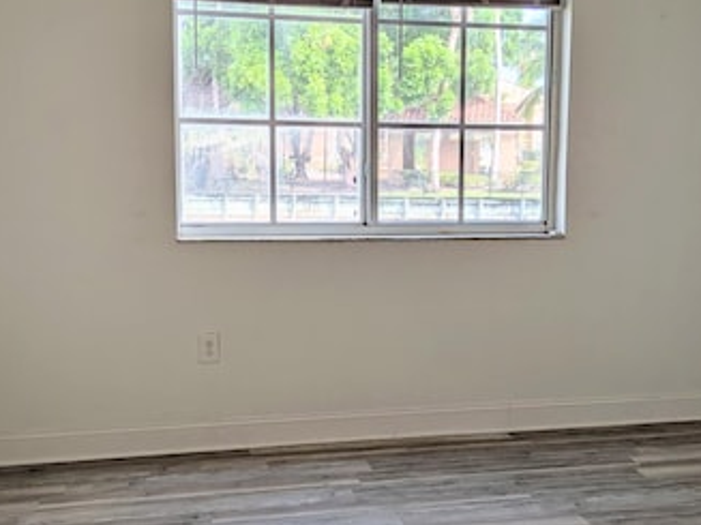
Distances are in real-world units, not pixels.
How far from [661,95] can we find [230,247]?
2.02m

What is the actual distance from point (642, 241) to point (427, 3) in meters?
1.43

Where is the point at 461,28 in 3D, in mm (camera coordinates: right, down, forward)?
(481, -1005, 3894)

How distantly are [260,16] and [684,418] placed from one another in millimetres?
2630

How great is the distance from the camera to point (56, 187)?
3586 millimetres

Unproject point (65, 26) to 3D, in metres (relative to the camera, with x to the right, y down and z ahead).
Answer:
(-1.08, -0.90, 3.53)

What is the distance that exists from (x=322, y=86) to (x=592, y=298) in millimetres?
1526

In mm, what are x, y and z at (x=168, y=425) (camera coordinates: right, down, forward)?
(-742, 666, 3771)

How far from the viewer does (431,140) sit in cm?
393

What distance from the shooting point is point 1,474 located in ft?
11.6

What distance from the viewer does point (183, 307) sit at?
12.2 feet

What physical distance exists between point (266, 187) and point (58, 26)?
100 centimetres

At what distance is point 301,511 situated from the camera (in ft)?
10.3

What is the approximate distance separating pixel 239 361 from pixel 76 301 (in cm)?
69

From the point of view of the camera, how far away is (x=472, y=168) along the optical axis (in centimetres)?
399

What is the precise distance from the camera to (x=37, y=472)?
3.56 m

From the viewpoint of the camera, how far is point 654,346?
4136 mm

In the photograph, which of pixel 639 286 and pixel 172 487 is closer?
pixel 172 487

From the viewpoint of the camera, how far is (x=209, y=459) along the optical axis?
368cm
